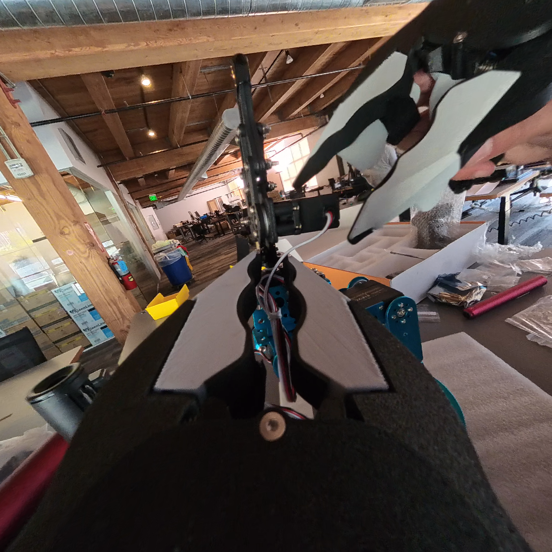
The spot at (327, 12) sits 2.59 m from the camera.
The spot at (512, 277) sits 0.45 m from the camera.
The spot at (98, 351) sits 3.40 m from the camera.
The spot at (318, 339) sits 0.08 m from the camera.
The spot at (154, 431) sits 0.05 m from the camera.
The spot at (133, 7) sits 1.63 m from the camera.
